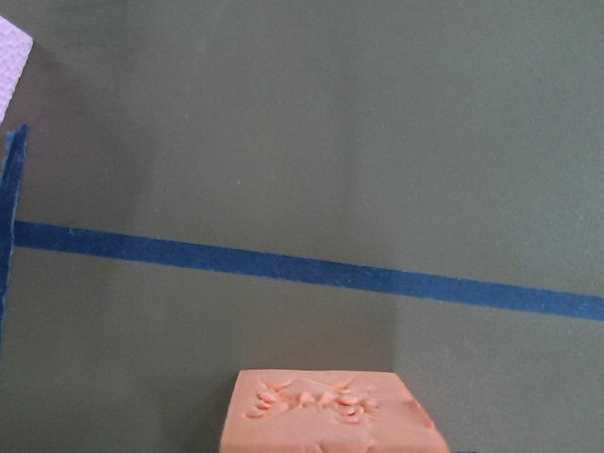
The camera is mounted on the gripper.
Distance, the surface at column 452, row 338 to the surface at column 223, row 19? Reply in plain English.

As the crow flies, the surface at column 452, row 338 to the surface at column 223, row 19 is 0.155 m.

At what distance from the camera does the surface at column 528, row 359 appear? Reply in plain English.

The range from the camera to the surface at column 528, row 359 is 0.178 m.

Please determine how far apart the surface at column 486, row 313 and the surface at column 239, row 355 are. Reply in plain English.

The surface at column 239, row 355 lies at a distance from the surface at column 486, row 313 of about 0.100 m.

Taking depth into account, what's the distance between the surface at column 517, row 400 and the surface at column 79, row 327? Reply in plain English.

As the crow flies, the surface at column 517, row 400 to the surface at column 79, row 327 is 0.177 m.

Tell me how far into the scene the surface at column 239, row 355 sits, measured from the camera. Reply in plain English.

Measured from the camera, the surface at column 239, row 355 is 0.172 m away.

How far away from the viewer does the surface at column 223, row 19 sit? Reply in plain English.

Judging by eye, the surface at column 223, row 19 is 0.170 m from the camera.

